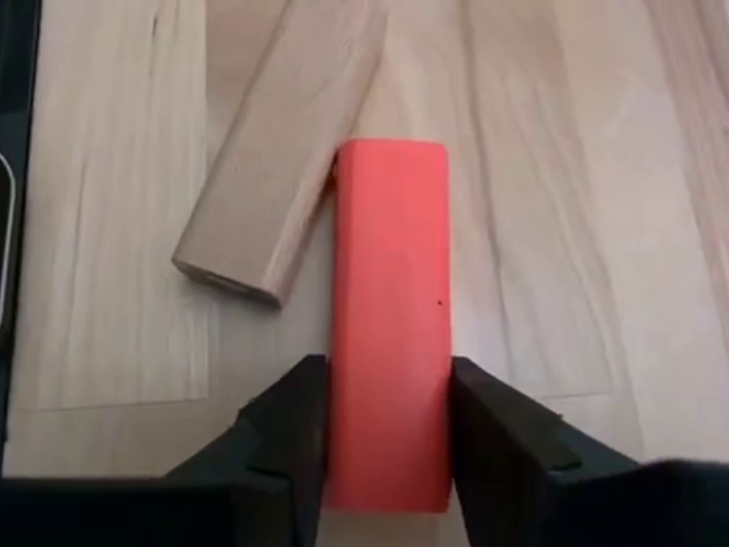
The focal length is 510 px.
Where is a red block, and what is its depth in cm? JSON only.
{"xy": [388, 316], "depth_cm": 9.7}
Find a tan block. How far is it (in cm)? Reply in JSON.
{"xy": [285, 150], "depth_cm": 10.2}
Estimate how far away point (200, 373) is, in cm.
10.8
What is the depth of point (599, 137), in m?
0.116
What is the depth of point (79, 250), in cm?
11.4
